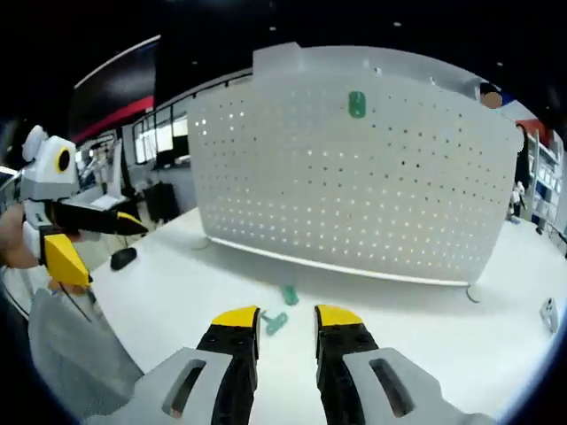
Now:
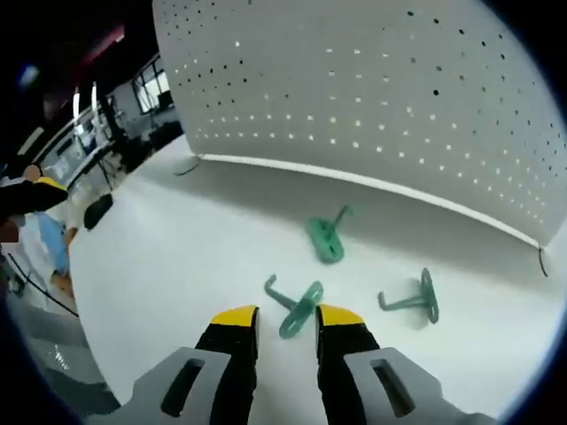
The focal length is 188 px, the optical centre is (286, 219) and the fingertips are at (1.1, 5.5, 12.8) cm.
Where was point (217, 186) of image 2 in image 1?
[223, 261]
